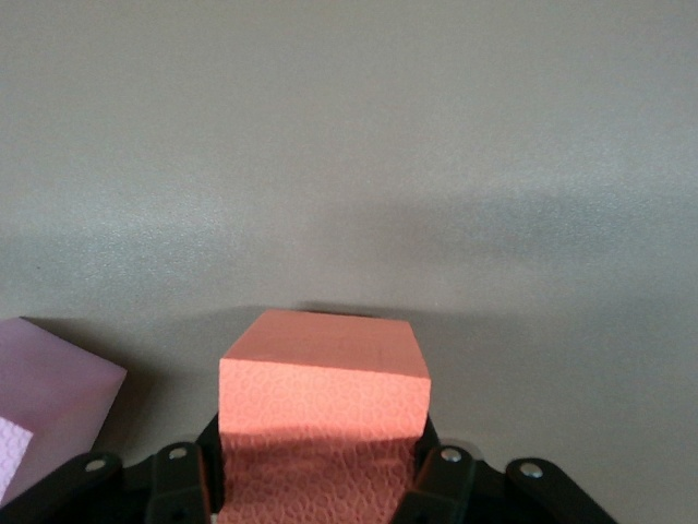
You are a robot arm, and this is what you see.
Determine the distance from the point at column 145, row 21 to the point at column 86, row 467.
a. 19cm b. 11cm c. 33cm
a
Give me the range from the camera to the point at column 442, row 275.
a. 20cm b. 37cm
a
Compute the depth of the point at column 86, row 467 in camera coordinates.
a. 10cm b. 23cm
a
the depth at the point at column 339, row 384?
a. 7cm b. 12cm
b
